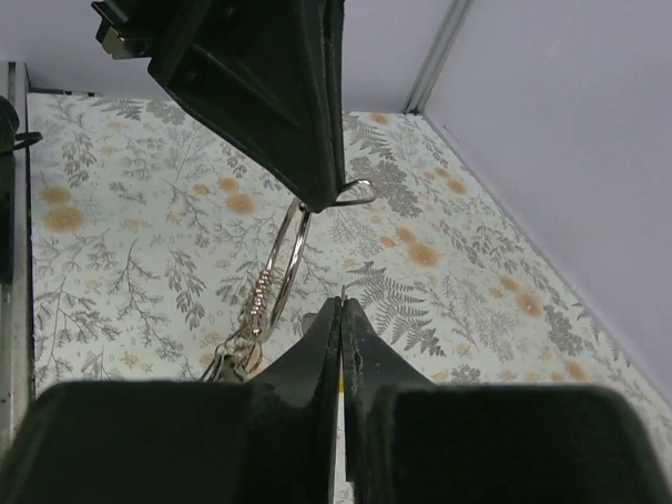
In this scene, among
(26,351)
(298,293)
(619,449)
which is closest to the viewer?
(619,449)

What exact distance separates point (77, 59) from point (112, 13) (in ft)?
2.106

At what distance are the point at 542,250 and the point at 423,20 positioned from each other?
493 millimetres

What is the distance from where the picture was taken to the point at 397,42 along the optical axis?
853 millimetres

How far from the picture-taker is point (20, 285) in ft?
1.360

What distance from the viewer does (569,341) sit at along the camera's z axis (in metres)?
0.596

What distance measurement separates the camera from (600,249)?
0.661 m

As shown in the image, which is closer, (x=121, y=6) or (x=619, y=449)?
(x=619, y=449)

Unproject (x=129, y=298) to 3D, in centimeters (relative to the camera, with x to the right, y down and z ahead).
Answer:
(-20.9, 4.6, 44.0)

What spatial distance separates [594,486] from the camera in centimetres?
2.9

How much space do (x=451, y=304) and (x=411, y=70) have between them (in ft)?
1.877

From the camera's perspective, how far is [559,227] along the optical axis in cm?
71.6

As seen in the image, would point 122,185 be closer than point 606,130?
Yes

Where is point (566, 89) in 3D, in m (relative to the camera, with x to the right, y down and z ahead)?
(0.367, -0.260, 0.680)

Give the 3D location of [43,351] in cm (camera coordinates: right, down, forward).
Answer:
(-25.6, 8.7, 38.1)

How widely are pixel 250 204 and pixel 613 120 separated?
539 millimetres

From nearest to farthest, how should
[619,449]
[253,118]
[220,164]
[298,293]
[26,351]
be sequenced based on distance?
[619,449] → [253,118] → [26,351] → [298,293] → [220,164]

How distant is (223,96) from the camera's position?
175 millimetres

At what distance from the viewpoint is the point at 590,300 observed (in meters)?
0.673

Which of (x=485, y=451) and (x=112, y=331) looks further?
(x=112, y=331)

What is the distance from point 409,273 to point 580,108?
0.384 metres

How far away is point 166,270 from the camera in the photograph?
0.476 meters

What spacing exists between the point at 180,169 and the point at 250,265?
18.5 cm
